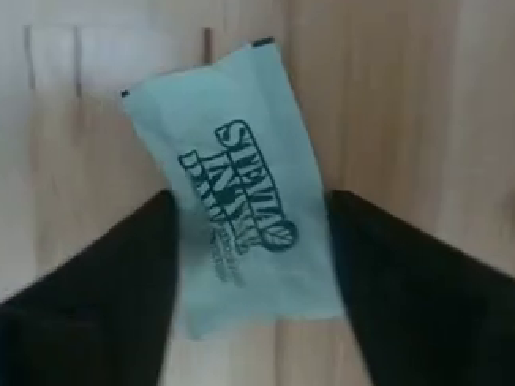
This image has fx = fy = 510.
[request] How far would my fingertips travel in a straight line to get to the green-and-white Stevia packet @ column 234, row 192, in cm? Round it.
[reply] 2 cm
